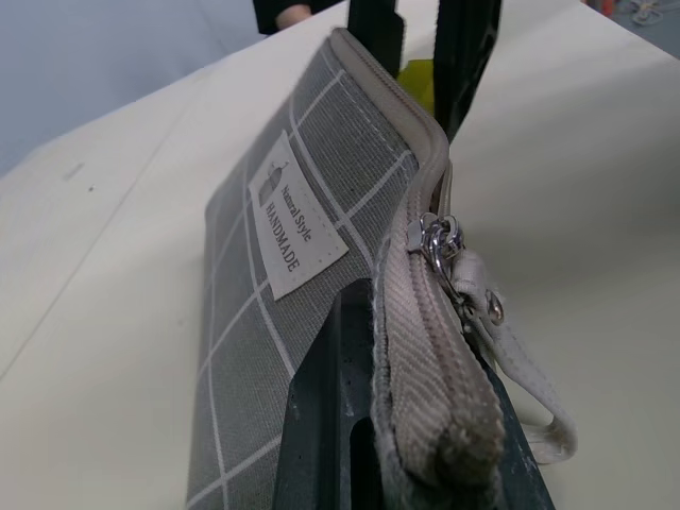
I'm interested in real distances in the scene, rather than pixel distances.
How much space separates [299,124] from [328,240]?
5.4 cm

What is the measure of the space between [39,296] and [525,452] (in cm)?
34.4

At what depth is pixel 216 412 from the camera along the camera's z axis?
14.0 centimetres

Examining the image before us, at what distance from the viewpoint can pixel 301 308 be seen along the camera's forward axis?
0.392ft

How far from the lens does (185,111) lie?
506 millimetres

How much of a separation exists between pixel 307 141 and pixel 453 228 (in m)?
0.082

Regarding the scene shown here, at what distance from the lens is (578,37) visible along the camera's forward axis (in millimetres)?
246

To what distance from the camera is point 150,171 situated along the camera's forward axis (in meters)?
0.397

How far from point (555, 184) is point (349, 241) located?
10.3 centimetres

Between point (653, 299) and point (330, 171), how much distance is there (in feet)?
0.332

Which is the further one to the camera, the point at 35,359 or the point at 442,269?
the point at 35,359

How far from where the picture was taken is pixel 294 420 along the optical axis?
0.066 metres

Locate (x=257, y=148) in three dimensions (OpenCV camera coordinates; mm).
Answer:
(-35, -46, 182)

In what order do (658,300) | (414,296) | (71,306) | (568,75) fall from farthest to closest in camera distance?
(71,306), (568,75), (658,300), (414,296)

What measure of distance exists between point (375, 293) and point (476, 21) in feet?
0.294

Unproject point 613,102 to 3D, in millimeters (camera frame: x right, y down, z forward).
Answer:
(125, -70, 191)

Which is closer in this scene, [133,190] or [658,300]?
[658,300]

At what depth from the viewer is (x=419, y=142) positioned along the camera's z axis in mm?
101

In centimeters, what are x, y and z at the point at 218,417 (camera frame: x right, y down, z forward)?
(-4.0, 5.3, 13.7)

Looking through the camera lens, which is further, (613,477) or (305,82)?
(305,82)

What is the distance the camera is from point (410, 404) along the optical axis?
0.057 m

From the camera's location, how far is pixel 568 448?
3.95 inches

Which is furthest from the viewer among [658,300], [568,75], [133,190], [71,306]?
[133,190]
